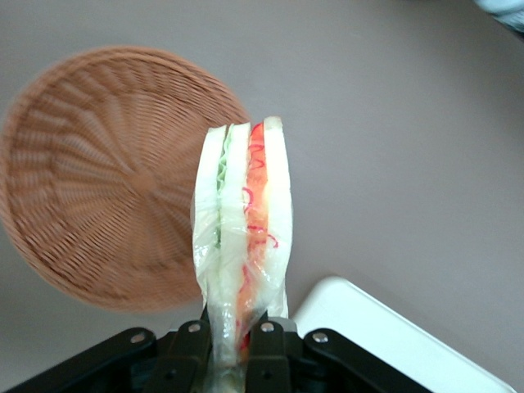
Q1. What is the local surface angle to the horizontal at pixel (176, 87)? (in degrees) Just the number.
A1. 62

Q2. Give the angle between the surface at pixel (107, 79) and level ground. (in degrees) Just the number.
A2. 54

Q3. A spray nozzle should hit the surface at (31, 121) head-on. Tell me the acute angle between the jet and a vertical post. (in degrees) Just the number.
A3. 53

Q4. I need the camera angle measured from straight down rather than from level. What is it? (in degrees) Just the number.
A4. 8

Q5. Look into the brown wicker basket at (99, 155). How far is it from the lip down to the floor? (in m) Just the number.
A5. 0.041

